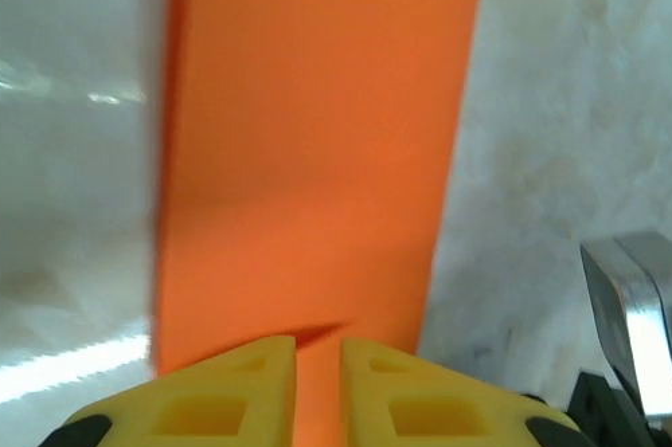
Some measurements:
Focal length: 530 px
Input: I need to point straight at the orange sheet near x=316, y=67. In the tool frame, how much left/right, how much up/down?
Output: 0.1 centimeters to the left and 3.8 centimeters up
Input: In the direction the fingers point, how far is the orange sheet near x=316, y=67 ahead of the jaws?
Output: ~5.6 centimeters
